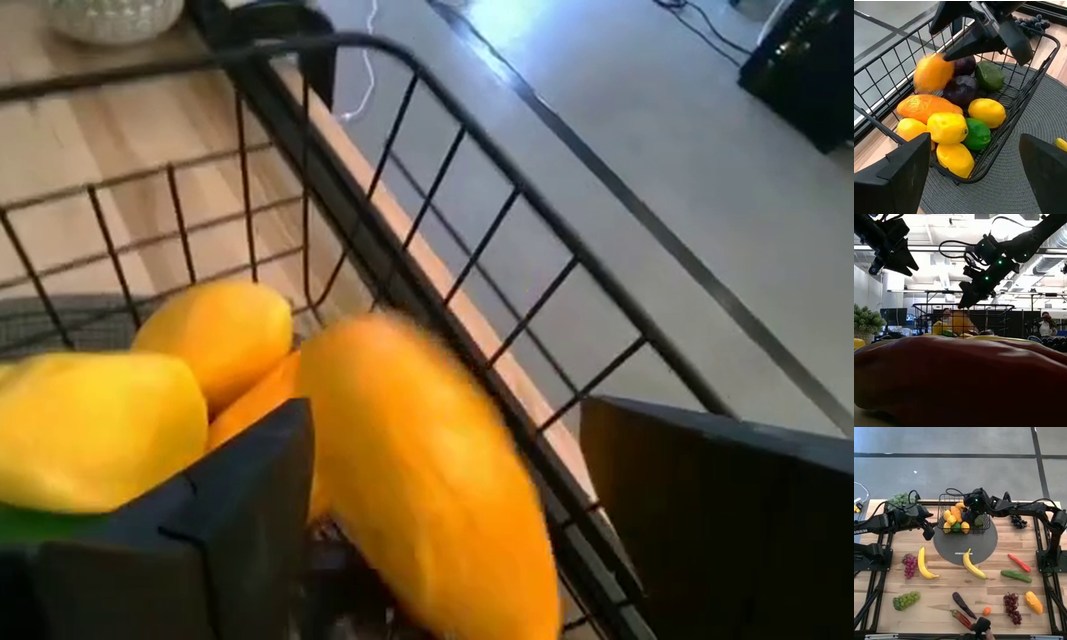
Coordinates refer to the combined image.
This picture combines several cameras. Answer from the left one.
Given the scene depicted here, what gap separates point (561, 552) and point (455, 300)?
131 mm

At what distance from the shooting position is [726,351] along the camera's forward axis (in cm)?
147.4

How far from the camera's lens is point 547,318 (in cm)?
139.6

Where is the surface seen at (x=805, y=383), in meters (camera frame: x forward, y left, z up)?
(1.479, -0.943, -0.158)

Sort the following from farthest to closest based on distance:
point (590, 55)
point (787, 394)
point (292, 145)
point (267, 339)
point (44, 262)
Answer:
point (590, 55)
point (787, 394)
point (292, 145)
point (44, 262)
point (267, 339)

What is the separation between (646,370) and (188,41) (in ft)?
4.092

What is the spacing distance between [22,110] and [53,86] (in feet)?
0.649

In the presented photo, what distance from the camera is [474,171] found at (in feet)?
5.343

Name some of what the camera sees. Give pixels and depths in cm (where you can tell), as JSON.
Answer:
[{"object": "lemons", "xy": [84, 427], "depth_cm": 14.9}, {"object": "orange mango", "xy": [429, 471]}]

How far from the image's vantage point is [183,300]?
0.217 m

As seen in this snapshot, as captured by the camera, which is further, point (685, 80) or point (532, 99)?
point (685, 80)

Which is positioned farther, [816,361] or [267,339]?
[816,361]

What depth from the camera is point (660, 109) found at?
201.0 cm

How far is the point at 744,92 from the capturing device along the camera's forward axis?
2200 millimetres

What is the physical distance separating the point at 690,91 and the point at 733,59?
38.0 cm

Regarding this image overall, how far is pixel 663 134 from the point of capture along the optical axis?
6.335ft

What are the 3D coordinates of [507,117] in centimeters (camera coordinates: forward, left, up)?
(180.1, -24.8, 62.6)

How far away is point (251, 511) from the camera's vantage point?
6.7cm
